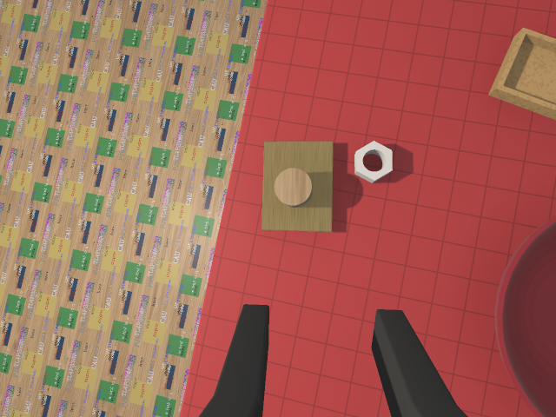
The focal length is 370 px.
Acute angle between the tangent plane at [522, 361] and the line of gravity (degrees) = 47
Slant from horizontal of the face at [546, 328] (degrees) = 1
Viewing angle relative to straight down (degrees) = 8
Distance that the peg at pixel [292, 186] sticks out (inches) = 0.8
